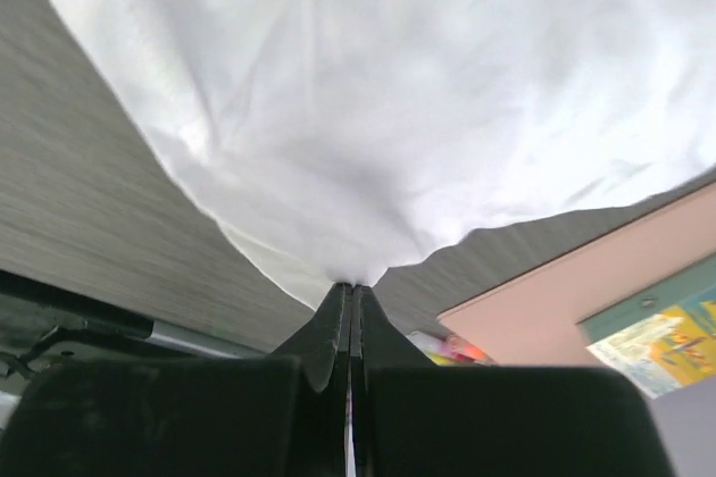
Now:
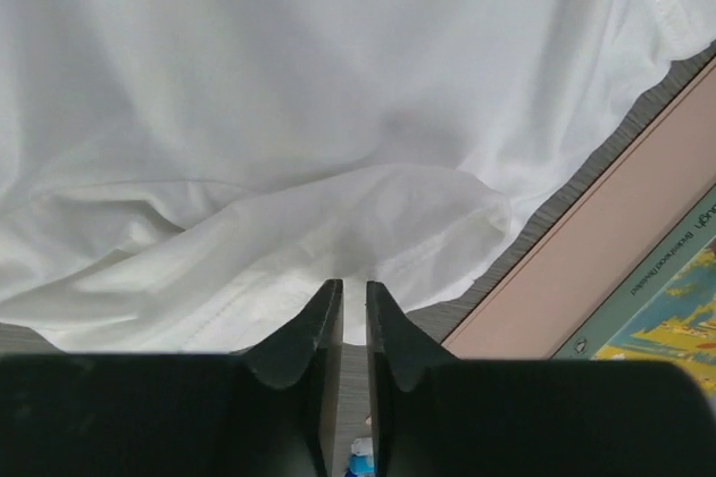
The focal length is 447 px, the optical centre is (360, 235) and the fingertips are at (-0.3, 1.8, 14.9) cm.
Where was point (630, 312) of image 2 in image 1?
[711, 282]
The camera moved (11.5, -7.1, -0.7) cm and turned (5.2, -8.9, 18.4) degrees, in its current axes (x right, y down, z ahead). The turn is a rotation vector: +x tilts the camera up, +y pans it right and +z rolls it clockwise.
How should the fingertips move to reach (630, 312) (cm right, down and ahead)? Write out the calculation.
In image 1: (711, 282)
Lens distortion: small
Corrected for the turn = (711, 282) rotated by (-5.2, 8.9, -18.4) degrees = (843, 189)
Shift in x = 843 − 630 = 213 px
Pixels from centre = 843 − 360 = 483 px
Depth = (focal length × move right − pixels from centre × move ahead) / shift = (447 × 11.5 − 483 × (-0.7)) / 213 = (5140.5 − (-338.1)) / 213 = 5478.6 / 213 = 25.7 cm
Right of the camera ≈ 15.7 cm
Down from the camera ≈ 4.5 cm
From the fingertips = (right, down, depth) − fingertips = (15.7, 4.5, 25.7) − (-0.3, 1.8, 14.9) = (16.0, 2.7, 10.8) cm
Between the fingers? no
